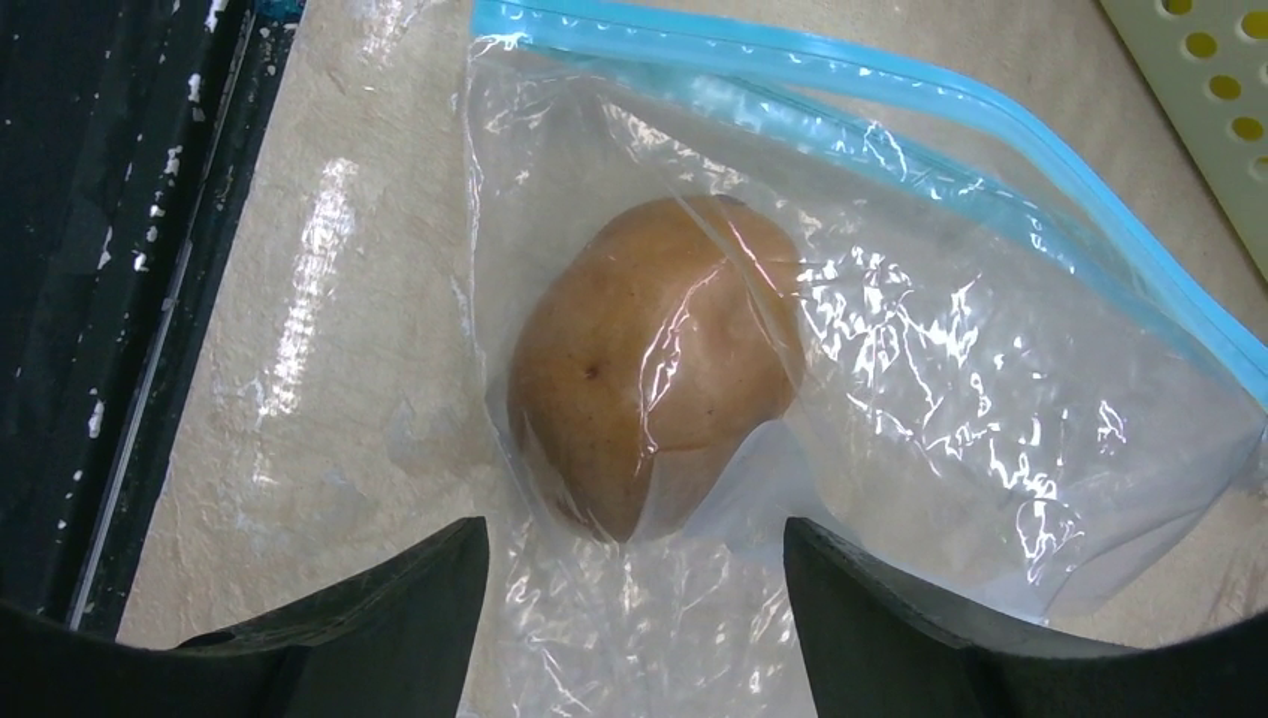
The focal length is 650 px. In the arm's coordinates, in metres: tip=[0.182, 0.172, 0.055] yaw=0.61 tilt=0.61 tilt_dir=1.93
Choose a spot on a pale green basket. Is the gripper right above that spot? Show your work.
Pale green basket: pixel (1195, 41)
Where the gripper would land: (632, 520)
Gap right in the picture ≈ 0.170 m
Gap up in the picture ≈ 0.121 m
Picture right, in the arm's axes = (cos(yaw), sin(yaw)) = (cos(0.61), sin(0.61)) = (0.820, 0.573)
Picture up, in the arm's axes = (-sin(yaw), cos(yaw)) = (-0.573, 0.820)
Move = gap right × picture right + gap up × picture up = 0.170 × (0.820, 0.573) + 0.121 × (-0.573, 0.820) = (0.070, 0.197) m
Target = tip + move = (0.182, 0.172) + (0.070, 0.197) = (0.252, 0.369) m
Distance to move = √(0.070² + 0.197²) = 0.209 m
Lined up (within 0.02 m)? 0.209 ≥ 0.02, so no
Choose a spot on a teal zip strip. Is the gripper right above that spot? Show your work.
Teal zip strip: pixel (715, 45)
Where the gripper would land: (632, 520)
Gap right in the picture ≈ 0.024 m
Gap up in the picture ≈ 0.109 m
Picture right, in the arm's axes = (cos(yaw), sin(yaw)) = (cos(0.61), sin(0.61)) = (0.820, 0.573)
Picture up, in the arm's axes = (-sin(yaw), cos(yaw)) = (-0.573, 0.820)
Move = gap right × picture right + gap up × picture up = 0.024 × (0.820, 0.573) + 0.109 × (-0.573, 0.820) = (-0.043, 0.103) m
Target = tip + move = (0.182, 0.172) + (-0.043, 0.103) = (0.139, 0.275) m
Distance to move = √((-0.043)² + 0.103²) = 0.112 m
Lined up (within 0.02 m)? 0.112 ≥ 0.02, so no
